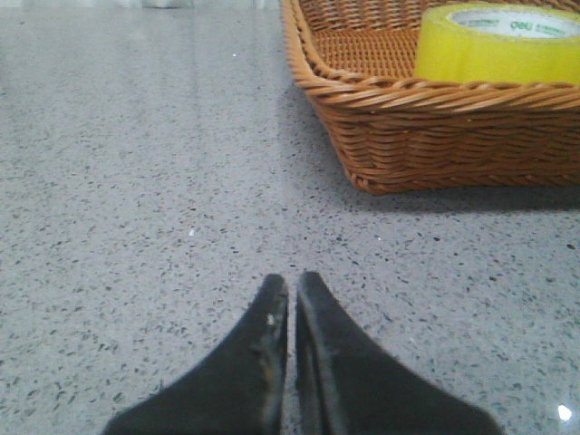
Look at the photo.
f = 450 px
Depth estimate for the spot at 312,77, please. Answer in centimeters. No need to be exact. 19 centimeters
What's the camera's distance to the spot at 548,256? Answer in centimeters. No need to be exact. 20 centimeters
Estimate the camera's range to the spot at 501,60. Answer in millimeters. 245 millimeters
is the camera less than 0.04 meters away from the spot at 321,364 no
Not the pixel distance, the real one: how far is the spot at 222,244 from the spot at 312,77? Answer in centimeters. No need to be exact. 8 centimeters
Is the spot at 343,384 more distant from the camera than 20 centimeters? no
